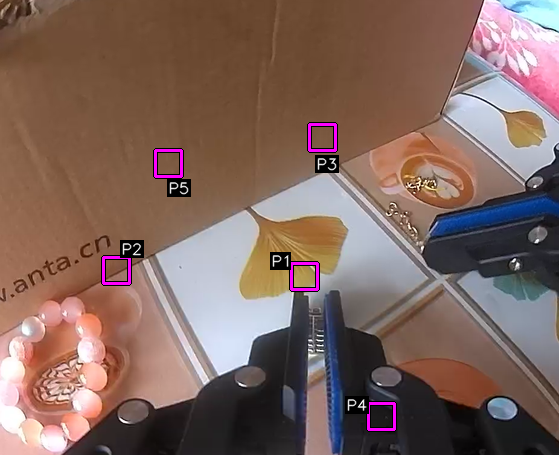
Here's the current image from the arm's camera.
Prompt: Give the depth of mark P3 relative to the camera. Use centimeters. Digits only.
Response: 15.7

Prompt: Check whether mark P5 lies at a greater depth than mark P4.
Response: yep

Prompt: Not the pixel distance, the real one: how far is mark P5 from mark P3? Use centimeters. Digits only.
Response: 7.0

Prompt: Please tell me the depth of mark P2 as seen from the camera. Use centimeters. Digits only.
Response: 13.7

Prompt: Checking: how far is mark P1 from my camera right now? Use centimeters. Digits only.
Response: 14.2

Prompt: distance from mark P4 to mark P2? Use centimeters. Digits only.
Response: 11.1

